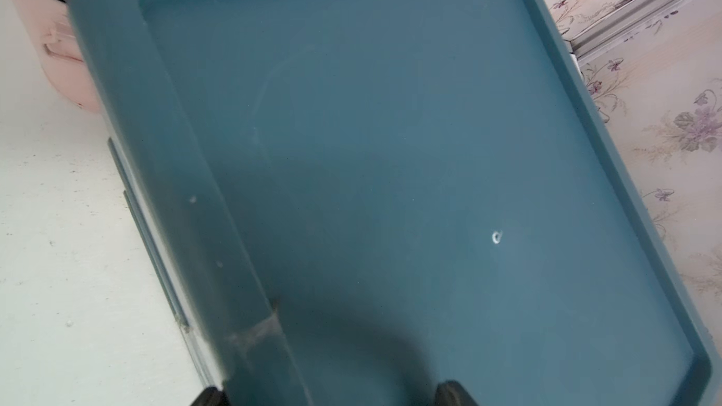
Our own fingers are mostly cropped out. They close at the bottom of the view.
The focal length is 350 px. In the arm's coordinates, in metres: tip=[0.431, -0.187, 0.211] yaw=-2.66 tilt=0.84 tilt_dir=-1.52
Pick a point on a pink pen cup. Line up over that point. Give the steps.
Pink pen cup: at (67, 71)
Where the gripper would land: (334, 399)
Error right in the image ~ -0.121 m
Error up in the image ~ 0.165 m
Image right, in the arm's axes = (cos(yaw), sin(yaw)) = (cos(-2.66), sin(-2.66)) = (-0.886, -0.463)
Image up, in the arm's axes = (-sin(yaw), cos(yaw)) = (0.463, -0.886)
Move = error right * image right + error up * image up = -0.121 * (-0.886, -0.463) + 0.165 * (0.463, -0.886) = (0.184, -0.090) m
New position = tip + move = (0.431, -0.187) + (0.184, -0.090) = (0.615, -0.277) m
Length of the move = sqrt(0.184**2 + (-0.090)**2) = 0.205 m
Already lined up (within 0.02 m)? 0.205 >= 0.02, so no
